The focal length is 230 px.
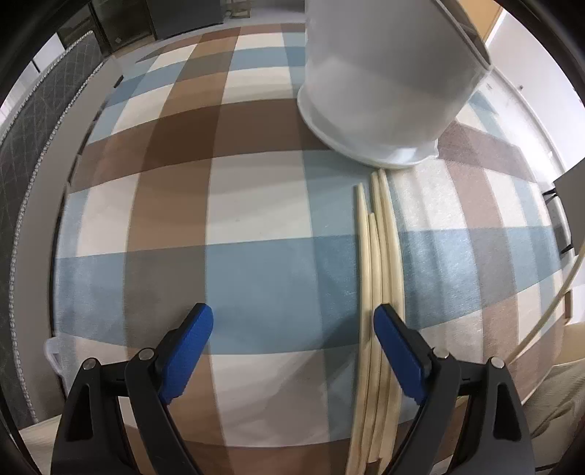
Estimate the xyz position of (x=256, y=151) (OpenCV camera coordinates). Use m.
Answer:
(-0.024, -0.067, 0.142)

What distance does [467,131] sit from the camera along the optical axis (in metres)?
0.168

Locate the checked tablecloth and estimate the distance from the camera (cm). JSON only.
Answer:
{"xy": [219, 204], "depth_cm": 13.1}

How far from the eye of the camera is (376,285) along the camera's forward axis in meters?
0.119

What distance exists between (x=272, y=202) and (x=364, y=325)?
0.088 m

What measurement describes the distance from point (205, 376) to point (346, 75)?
174 mm

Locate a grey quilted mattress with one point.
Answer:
[33, 120]

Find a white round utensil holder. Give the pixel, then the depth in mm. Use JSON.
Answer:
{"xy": [388, 84], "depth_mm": 75}

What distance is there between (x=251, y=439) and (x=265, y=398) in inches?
1.27

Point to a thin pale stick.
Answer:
(548, 314)

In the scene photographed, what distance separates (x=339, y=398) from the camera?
0.342 ft

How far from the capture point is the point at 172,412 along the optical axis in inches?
3.79

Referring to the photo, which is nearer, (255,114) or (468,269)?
(468,269)

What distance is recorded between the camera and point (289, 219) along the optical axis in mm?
130

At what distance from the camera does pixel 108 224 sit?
0.410 ft

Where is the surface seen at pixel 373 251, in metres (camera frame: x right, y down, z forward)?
(0.047, 0.001, 0.125)

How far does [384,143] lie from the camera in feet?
0.370

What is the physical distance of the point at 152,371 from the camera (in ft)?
0.199

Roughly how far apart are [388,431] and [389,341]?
73 millimetres

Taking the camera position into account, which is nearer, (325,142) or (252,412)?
(252,412)

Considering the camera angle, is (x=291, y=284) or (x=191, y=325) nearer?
(x=191, y=325)
